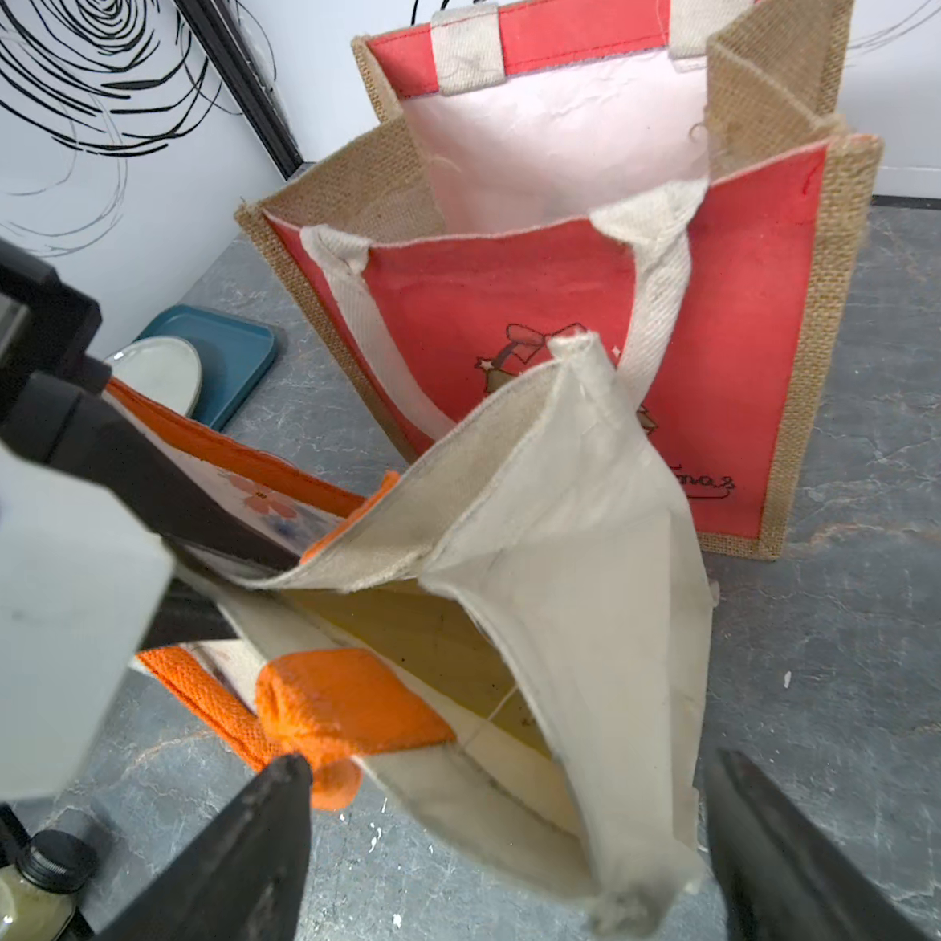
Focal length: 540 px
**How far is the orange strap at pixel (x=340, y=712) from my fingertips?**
4.9 centimetres

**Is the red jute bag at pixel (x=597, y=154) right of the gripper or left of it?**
right

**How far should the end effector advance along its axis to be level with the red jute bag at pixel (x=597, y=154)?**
29.6 centimetres

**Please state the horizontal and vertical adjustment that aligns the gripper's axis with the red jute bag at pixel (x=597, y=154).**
4.8 centimetres to the right, 10.2 centimetres up

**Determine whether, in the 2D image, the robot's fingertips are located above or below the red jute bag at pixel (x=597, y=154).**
below

